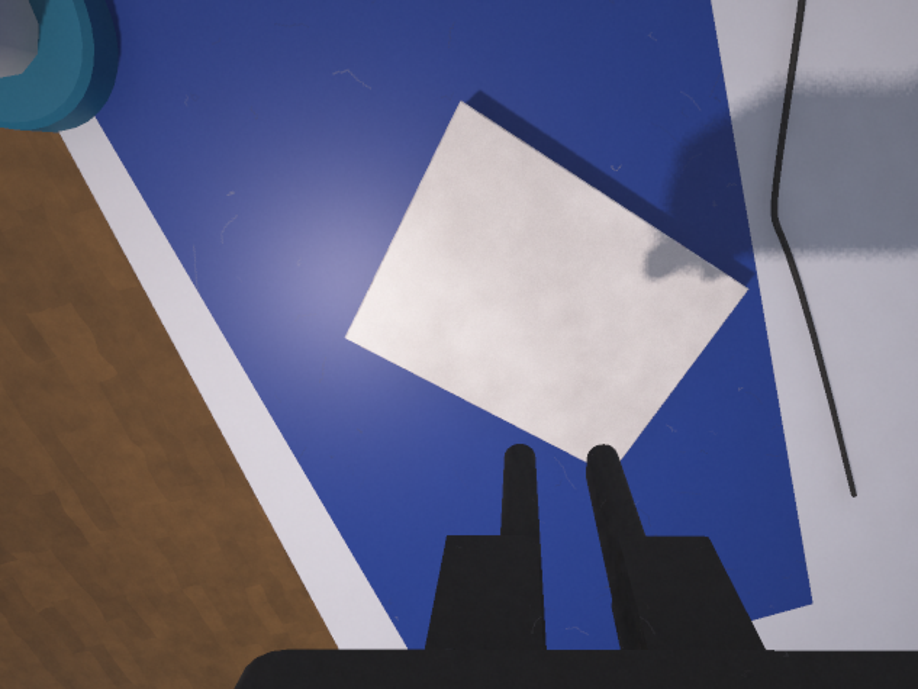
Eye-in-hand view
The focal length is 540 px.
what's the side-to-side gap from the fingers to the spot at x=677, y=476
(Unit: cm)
Maybe 9.5 cm to the right.
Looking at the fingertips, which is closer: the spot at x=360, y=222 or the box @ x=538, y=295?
The box @ x=538, y=295 is the closer one.
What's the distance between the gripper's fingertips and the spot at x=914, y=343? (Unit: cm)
Roughly 29.6 cm.
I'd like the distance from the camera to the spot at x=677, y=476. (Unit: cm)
Approximately 36.8 cm.
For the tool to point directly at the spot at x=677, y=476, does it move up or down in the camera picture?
It's down.
